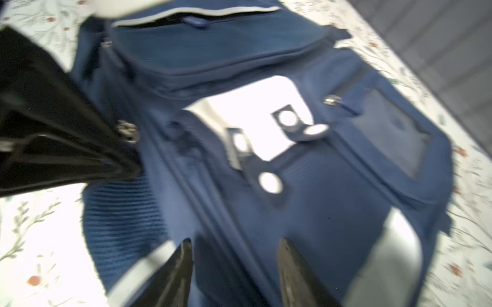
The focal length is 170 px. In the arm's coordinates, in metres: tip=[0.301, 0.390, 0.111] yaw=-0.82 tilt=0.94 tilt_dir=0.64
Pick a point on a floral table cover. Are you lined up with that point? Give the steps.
Floral table cover: at (48, 275)
Where the gripper would land if lowered vertically: (233, 246)
Offset right in the image ≈ -0.154 m
Offset up in the image ≈ -0.023 m
Image right, in the arm's axes = (cos(yaw), sin(yaw)) = (cos(-0.82), sin(-0.82)) = (0.682, -0.731)
Image up, in the arm's axes = (-sin(yaw), cos(yaw)) = (0.731, 0.682)
Move = offset right × image right + offset up × image up = -0.154 × (0.682, -0.731) + (-0.023) × (0.731, 0.682) = (-0.122, 0.097) m
Target = tip + move = (0.301, 0.390) + (-0.122, 0.097) = (0.179, 0.487) m
Distance to move = √((-0.122)² + 0.097²) = 0.156 m
Lined up (within 0.02 m)? 0.156 ≥ 0.02, so no
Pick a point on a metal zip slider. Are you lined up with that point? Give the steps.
Metal zip slider: at (127, 129)
Where the gripper would land if lowered vertically: (233, 246)
Offset right in the image ≈ -0.075 m
Offset up in the image ≈ 0.067 m
Image right, in the arm's axes = (cos(yaw), sin(yaw)) = (cos(-0.82), sin(-0.82)) = (0.682, -0.731)
Image up, in the arm's axes = (-sin(yaw), cos(yaw)) = (0.731, 0.682)
Move = offset right × image right + offset up × image up = -0.075 × (0.682, -0.731) + 0.067 × (0.731, 0.682) = (-0.002, 0.101) m
Target = tip + move = (0.301, 0.390) + (-0.002, 0.101) = (0.299, 0.491) m
Distance to move = √((-0.002)² + 0.101²) = 0.101 m
Lined up (within 0.02 m)? 0.101 ≥ 0.02, so no
